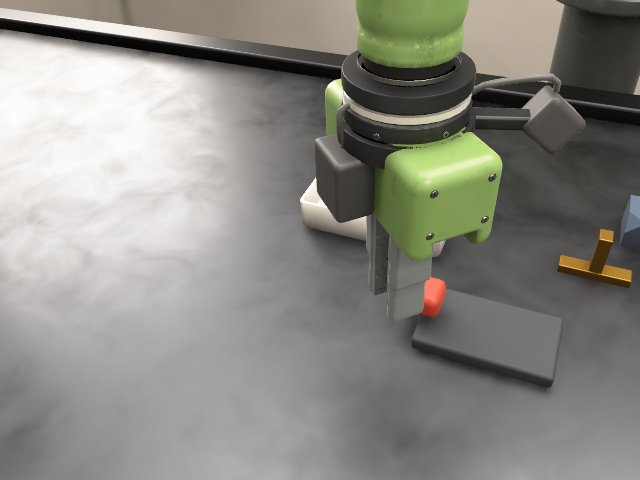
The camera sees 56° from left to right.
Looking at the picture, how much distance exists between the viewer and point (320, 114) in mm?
710

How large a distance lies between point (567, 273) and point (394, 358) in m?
0.169

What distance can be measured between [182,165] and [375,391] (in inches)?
13.56

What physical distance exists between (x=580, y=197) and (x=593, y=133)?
4.80 inches

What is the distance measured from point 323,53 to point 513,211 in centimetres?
36.3

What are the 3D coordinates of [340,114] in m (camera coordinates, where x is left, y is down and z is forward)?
(-0.010, -0.060, 0.288)

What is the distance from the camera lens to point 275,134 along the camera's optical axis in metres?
0.681

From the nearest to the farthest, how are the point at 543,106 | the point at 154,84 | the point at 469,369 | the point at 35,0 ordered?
the point at 543,106, the point at 469,369, the point at 154,84, the point at 35,0

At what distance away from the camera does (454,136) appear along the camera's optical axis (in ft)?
0.934

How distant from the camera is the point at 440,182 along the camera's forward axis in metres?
0.264

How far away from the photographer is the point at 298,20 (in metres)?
2.343

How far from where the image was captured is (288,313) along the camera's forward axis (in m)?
0.477

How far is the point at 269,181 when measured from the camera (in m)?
0.613

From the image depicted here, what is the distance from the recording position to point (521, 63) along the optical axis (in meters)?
2.105

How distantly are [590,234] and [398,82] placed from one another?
1.111 feet

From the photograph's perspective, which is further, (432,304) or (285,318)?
(285,318)

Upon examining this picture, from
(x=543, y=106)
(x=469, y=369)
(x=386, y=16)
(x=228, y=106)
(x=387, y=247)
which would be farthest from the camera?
(x=228, y=106)

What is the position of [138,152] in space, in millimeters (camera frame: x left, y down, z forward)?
(201, -97, 666)

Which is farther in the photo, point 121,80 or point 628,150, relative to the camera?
point 121,80

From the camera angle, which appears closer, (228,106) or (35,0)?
(228,106)

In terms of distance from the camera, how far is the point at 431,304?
43.1cm

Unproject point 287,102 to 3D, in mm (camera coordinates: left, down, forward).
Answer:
(40, -168, 736)

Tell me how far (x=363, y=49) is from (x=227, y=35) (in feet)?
7.904
